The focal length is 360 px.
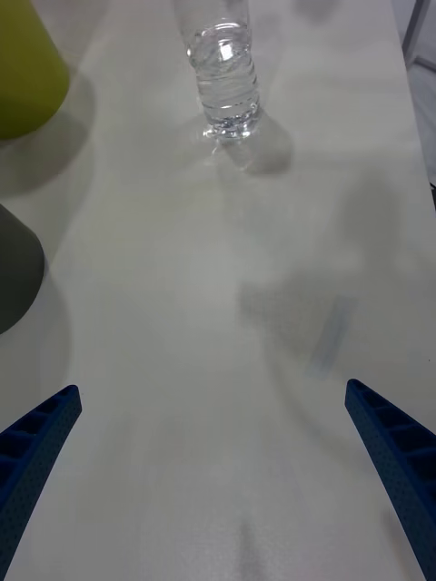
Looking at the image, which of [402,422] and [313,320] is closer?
[402,422]

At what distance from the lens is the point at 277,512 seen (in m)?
0.289

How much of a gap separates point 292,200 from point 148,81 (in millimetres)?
280

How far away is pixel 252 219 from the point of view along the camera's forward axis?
0.379 m

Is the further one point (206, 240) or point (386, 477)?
point (206, 240)

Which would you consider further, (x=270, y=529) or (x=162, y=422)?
(x=162, y=422)

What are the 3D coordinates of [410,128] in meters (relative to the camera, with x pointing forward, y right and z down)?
(0.381, 0.208, -0.177)

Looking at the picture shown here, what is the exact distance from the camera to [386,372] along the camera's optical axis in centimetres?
30.8

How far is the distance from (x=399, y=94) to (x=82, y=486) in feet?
1.714

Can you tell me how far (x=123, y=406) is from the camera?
345mm

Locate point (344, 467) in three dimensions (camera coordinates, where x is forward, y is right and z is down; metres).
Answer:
(0.292, 0.105, 0.144)

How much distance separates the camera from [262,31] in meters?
0.465

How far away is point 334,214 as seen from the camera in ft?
1.187

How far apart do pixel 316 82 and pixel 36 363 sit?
1.495 ft

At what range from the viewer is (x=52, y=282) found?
1.354 ft

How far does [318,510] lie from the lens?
28.4 cm

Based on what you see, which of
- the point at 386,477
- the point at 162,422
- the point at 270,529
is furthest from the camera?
the point at 162,422

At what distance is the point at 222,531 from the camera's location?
0.293m

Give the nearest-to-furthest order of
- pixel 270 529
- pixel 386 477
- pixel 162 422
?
pixel 386 477 → pixel 270 529 → pixel 162 422

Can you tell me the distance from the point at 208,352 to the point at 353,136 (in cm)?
28.0

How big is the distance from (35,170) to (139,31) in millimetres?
262

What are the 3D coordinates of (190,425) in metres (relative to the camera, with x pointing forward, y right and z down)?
(0.325, -0.024, 0.122)

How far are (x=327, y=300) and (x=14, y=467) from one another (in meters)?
0.287
